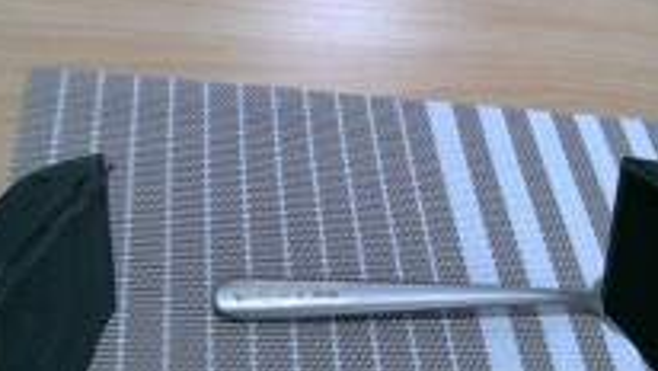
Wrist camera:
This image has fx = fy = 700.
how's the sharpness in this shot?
Soft and slightly blurry
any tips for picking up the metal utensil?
Close the jaws across the narrow width of the handle and grip firmly, since smooth metal can slip.
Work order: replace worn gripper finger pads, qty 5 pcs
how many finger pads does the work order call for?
It calls for 5 pcs.
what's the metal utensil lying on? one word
Placemat
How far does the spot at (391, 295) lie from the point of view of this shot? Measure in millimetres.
225 mm
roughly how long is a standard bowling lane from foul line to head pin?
It's 60 feet, or about 18.3 m.
